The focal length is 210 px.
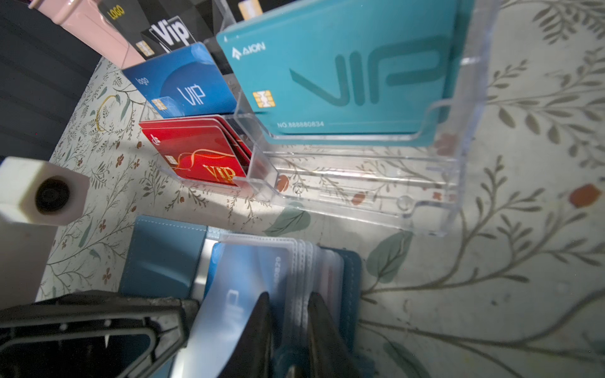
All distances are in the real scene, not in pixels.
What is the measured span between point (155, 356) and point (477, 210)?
0.522 ft

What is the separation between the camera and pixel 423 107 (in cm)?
7.8

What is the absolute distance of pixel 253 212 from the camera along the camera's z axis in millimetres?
152

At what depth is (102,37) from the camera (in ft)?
0.745

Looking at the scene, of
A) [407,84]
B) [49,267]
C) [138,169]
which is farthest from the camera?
[49,267]

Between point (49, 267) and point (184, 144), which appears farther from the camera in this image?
point (49, 267)

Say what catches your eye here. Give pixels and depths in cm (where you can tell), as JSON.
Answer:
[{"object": "clear acrylic rack", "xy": [360, 196]}, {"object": "blue credit card", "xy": [249, 277], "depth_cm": 10.7}, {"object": "clear sleeves", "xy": [305, 258]}]

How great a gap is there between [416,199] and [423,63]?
0.062 metres

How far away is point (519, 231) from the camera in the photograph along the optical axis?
8.7 centimetres

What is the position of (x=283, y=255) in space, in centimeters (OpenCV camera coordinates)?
(-0.4, 3.2, 10.2)

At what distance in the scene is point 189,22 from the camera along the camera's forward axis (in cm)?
11.4

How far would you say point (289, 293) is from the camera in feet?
0.310

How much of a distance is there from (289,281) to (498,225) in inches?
3.67

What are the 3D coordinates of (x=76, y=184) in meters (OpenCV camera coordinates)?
(-0.135, 0.000, 0.133)

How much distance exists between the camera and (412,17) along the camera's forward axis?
0.061 metres

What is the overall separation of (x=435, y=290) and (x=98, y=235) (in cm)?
32.1

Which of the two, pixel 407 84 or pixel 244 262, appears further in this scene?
pixel 244 262

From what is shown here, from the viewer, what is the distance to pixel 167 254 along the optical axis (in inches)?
5.53
